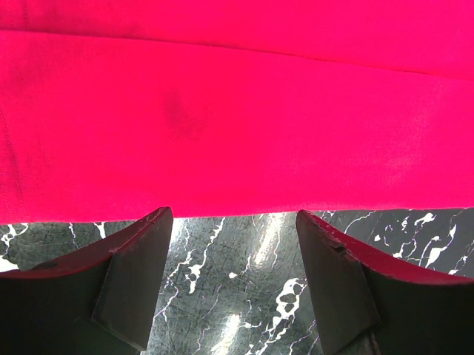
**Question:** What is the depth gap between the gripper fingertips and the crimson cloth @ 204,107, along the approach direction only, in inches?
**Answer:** Approximately 2.8 inches.

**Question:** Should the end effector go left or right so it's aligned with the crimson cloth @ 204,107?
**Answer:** Left, judging by the image.

